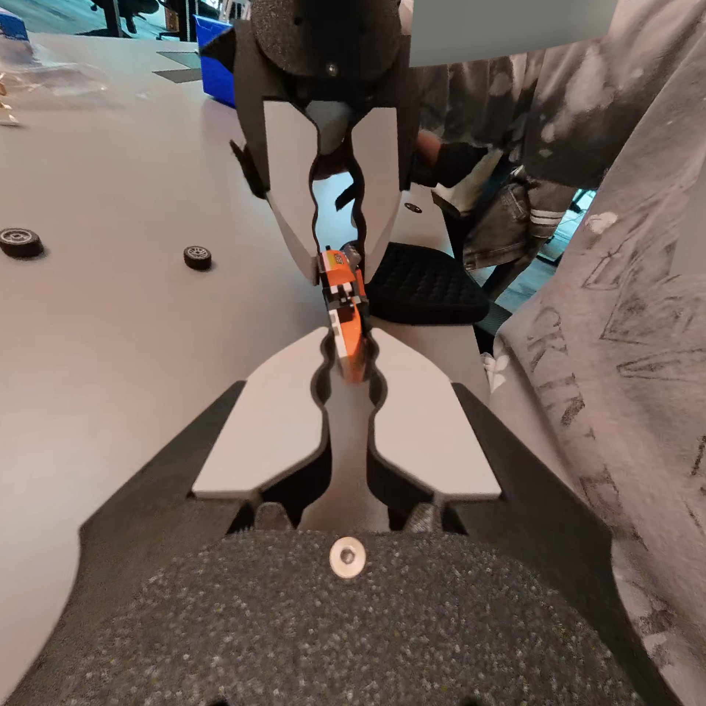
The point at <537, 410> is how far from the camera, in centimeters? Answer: About 21.9 cm from the camera.
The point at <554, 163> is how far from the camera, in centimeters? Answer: About 30.3 cm from the camera.
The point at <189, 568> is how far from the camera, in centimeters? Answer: About 4.7 cm from the camera.
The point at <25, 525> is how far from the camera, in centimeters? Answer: About 12.1 cm from the camera.
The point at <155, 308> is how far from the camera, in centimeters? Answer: About 21.1 cm from the camera.
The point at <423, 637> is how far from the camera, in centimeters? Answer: About 4.1 cm from the camera.
